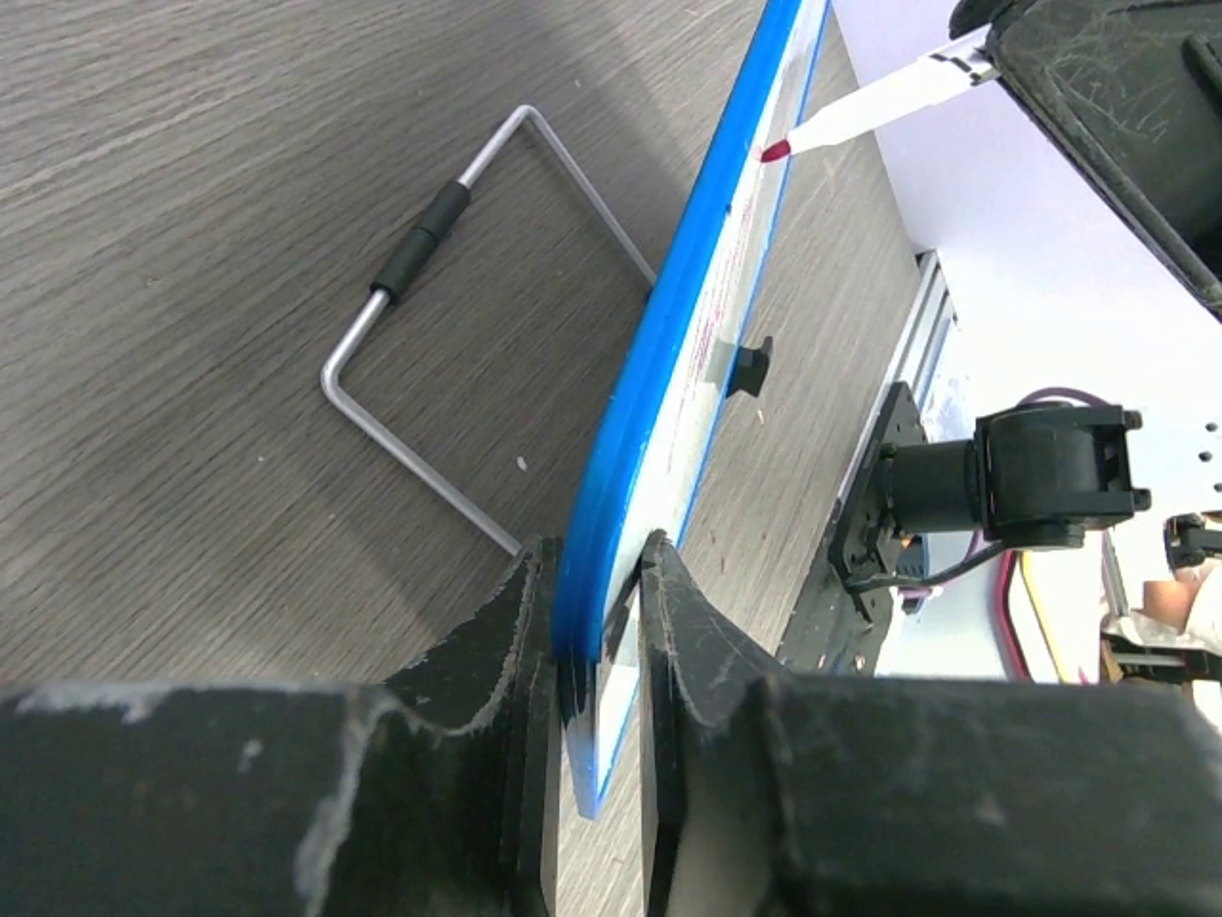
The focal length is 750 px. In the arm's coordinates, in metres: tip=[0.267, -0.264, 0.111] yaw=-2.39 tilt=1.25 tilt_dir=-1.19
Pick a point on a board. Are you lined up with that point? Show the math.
Board: pixel (783, 52)
Going straight down, the gripper lands at: (340, 575)
Offset right in the picture ≈ -0.007 m, ignoring height (the point only appears right of the landing spot because of the viewpoint)
Offset up in the picture ≈ 0.082 m
Picture right, in the arm's axes = (cos(yaw), sin(yaw)) = (cos(-2.39), sin(-2.39)) = (-0.731, -0.683)
Picture up, in the arm's axes = (-sin(yaw), cos(yaw)) = (0.683, -0.731)
Move = offset right × picture right + offset up × picture up = -0.007 × (-0.731, -0.683) + 0.082 × (0.683, -0.731) = (0.061, -0.055) m
New position = tip + move = (0.267, -0.264) + (0.061, -0.055) = (0.328, -0.319) m
Distance to move = √(0.061² + (-0.055)²) = 0.082 m
Lined up (within 0.02 m)? 0.082 ≥ 0.02, so no
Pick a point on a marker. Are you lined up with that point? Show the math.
Marker: pixel (957, 67)
Going straight down, the gripper lands at: (340, 575)
Offset right in the picture ≈ 0.033 m
Offset up in the picture ≈ 0.095 m
Picture right, in the arm's axes = (cos(yaw), sin(yaw)) = (cos(-2.39), sin(-2.39)) = (-0.731, -0.683)
Picture up, in the arm's axes = (-sin(yaw), cos(yaw)) = (0.683, -0.731)
Move = offset right × picture right + offset up × picture up = 0.033 × (-0.731, -0.683) + 0.095 × (0.683, -0.731) = (0.041, -0.092) m
New position = tip + move = (0.267, -0.264) + (0.041, -0.092) = (0.308, -0.356) m
Distance to move = √(0.041² + (-0.092)²) = 0.101 m
Lined up (within 0.02 m)? 0.101 ≥ 0.02, so no
